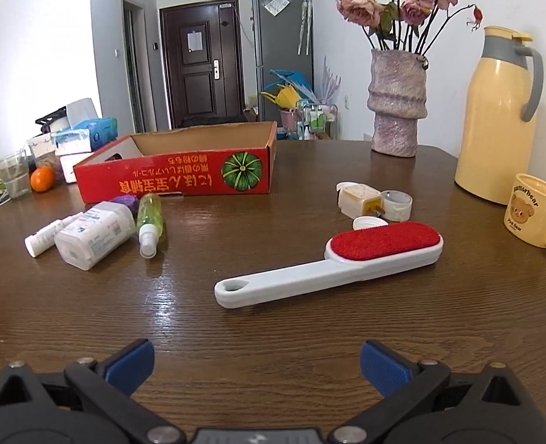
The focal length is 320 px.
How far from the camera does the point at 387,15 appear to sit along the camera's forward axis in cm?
52.4

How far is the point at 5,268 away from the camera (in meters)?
0.319

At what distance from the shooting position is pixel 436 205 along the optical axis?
1.434 feet

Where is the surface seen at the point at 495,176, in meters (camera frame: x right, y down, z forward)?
(0.378, -0.091, 0.441)

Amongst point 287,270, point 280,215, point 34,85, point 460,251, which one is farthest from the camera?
point 34,85

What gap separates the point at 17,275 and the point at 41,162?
455 millimetres

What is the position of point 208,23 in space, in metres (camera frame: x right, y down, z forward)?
(-0.911, -3.018, 4.023)

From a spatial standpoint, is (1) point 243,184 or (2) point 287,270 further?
(1) point 243,184

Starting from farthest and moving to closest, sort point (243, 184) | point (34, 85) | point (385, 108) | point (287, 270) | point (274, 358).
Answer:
point (34, 85) → point (385, 108) → point (243, 184) → point (287, 270) → point (274, 358)

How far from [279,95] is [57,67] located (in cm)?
212.8

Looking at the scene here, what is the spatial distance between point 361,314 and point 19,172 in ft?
2.504

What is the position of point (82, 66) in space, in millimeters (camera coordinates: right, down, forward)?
(-1682, -1496, 2265)

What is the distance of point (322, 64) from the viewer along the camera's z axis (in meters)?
2.464

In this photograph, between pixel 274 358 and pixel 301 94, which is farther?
pixel 301 94

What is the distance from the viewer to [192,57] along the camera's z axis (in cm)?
424.6

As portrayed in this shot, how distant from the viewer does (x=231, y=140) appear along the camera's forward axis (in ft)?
2.147

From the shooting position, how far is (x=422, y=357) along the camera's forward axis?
200 mm

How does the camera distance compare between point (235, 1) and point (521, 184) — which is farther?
point (235, 1)

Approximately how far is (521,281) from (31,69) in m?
3.582

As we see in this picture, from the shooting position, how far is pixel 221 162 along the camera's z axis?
44.4cm

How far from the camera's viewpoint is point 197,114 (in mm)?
4663

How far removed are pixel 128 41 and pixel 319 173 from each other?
3882mm

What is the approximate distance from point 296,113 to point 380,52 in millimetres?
1807
